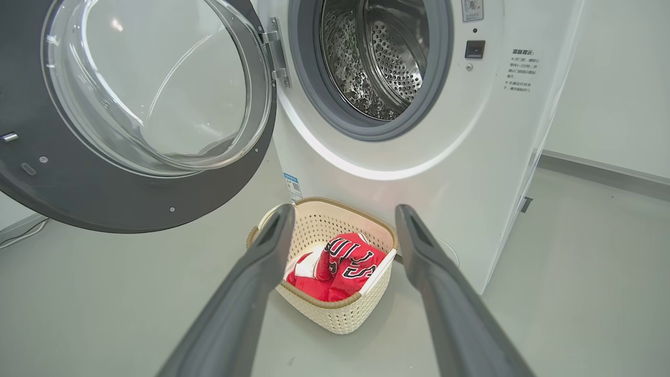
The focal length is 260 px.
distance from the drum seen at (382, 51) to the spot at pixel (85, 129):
15.2 in.
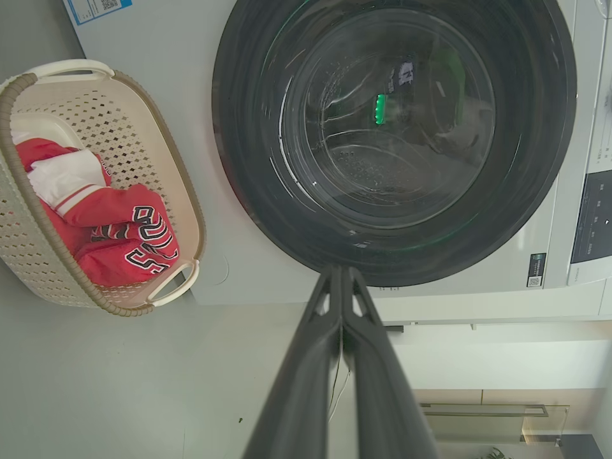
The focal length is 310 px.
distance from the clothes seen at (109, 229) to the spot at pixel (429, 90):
16.8 in.
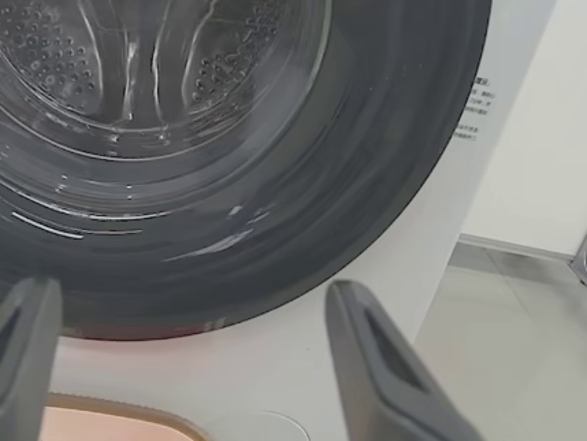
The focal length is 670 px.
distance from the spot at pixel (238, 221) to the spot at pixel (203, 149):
2.3 in.
